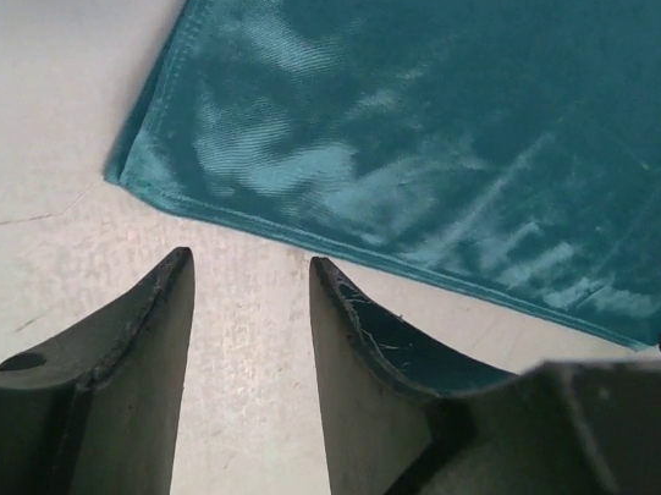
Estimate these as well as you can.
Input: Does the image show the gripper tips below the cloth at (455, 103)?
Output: Yes.
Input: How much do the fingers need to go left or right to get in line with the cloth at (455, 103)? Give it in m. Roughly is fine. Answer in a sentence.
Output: The sideways correction needed to align the end effector with the cloth at (455, 103) is 0.09 m to the right.
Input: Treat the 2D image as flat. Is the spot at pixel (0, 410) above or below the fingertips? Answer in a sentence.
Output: The spot at pixel (0, 410) appears below the fingertips in the 2D image.
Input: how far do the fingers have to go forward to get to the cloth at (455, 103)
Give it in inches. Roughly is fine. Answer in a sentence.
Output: The axial distance from the jaws to the cloth at (455, 103) is 4 in.
